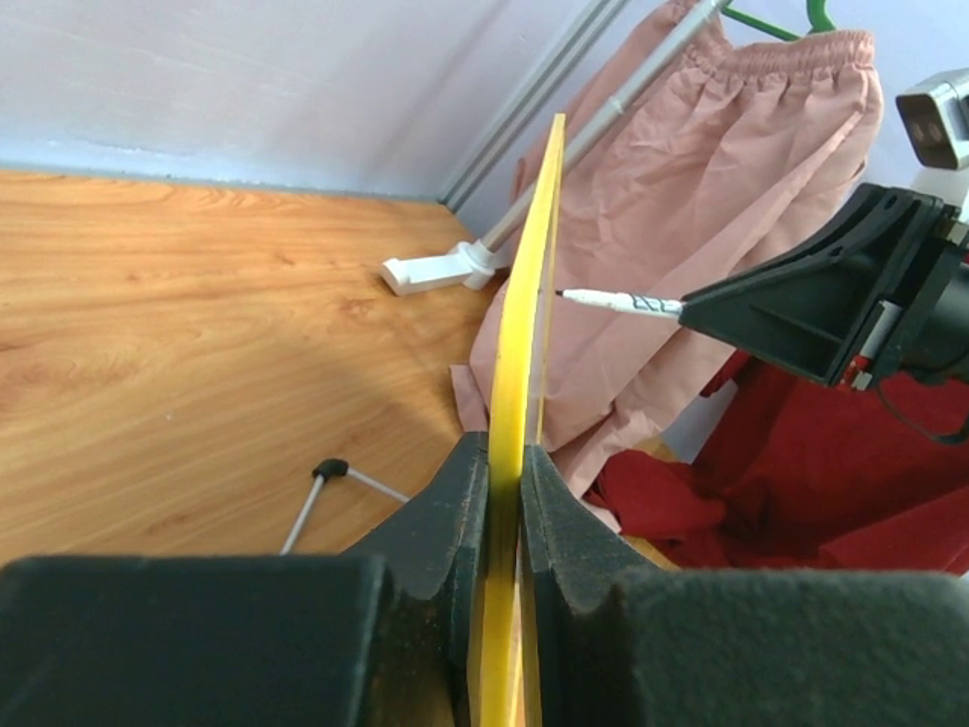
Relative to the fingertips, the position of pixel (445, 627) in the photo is lower.
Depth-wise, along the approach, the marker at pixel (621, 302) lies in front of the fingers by 17cm.
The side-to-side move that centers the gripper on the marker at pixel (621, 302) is 6cm to the right.
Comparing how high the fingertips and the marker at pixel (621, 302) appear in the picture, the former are lower.
